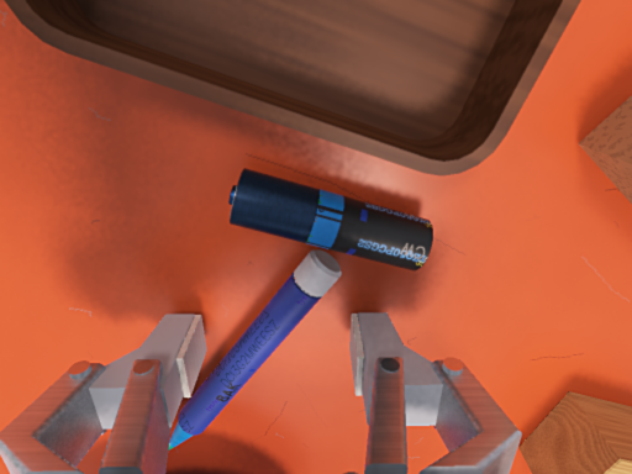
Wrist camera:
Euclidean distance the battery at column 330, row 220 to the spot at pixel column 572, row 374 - 113 mm
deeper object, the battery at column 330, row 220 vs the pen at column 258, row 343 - The pen
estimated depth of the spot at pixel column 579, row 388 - 141 mm
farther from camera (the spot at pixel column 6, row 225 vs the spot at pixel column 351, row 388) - The spot at pixel column 351, row 388
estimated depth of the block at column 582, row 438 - 132 mm
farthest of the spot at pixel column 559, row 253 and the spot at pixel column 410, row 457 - The spot at pixel column 410, row 457
